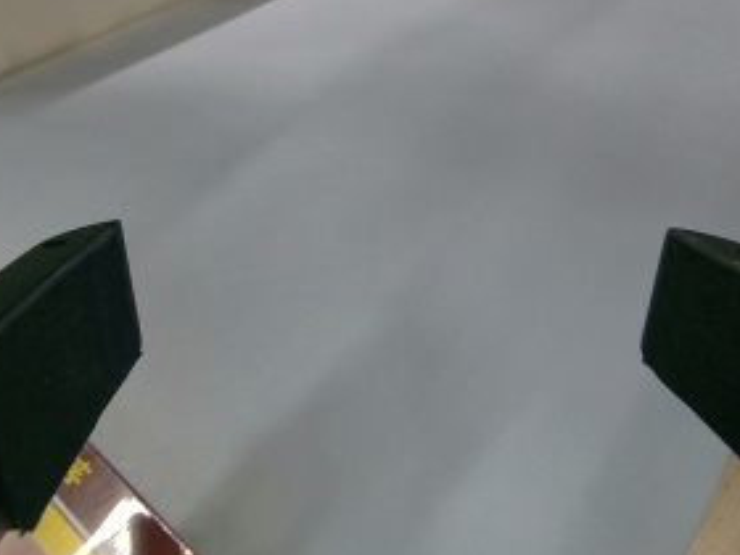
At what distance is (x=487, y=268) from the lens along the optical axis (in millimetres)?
194

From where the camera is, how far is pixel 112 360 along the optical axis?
0.090 meters

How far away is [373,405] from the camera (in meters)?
0.160

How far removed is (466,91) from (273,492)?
0.183 metres

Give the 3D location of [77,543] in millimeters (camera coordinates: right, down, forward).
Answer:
(-57, 52, 109)

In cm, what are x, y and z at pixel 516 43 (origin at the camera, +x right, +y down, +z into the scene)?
(7.0, -11.2, 27.3)

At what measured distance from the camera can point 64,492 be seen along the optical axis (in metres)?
0.114

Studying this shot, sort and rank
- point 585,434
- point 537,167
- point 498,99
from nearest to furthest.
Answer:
point 585,434, point 537,167, point 498,99

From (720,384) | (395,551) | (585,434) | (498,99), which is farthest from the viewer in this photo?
(498,99)

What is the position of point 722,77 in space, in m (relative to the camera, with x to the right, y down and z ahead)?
(0.172, -0.097, 0.280)

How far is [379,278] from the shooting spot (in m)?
0.185

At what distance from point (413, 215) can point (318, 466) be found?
0.094 m

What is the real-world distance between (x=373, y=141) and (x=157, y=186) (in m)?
0.083

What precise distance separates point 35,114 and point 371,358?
154 millimetres

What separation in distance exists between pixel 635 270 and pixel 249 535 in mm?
153

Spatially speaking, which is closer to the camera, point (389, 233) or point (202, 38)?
point (389, 233)

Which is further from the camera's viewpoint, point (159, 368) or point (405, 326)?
point (405, 326)

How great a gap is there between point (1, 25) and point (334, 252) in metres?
0.146

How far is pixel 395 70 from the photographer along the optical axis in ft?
0.817

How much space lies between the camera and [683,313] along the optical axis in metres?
0.086

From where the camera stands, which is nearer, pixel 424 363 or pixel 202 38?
pixel 424 363

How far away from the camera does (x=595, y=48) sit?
0.912ft

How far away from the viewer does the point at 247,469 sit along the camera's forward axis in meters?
0.144
